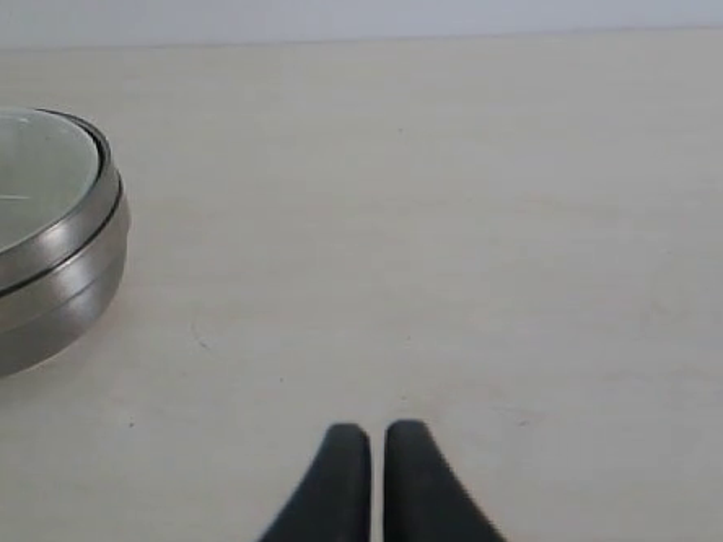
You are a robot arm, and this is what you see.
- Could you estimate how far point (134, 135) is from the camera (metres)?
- It's roughly 0.544 metres from the lens.
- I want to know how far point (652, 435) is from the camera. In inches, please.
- Close to 12.5 inches.
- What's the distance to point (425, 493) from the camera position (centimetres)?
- I'd estimate 9.3 centimetres.
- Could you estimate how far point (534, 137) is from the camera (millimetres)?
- It's about 510 millimetres away.
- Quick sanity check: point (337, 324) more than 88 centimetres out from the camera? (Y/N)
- N.
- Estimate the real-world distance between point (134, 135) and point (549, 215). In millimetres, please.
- They're about 283 millimetres apart.
